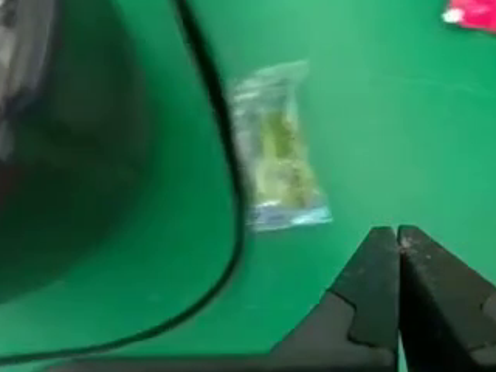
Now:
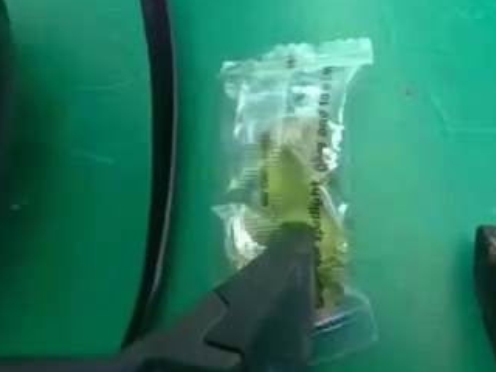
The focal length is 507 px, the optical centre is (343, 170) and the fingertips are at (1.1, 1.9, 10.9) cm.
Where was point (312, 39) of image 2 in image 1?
[275, 62]
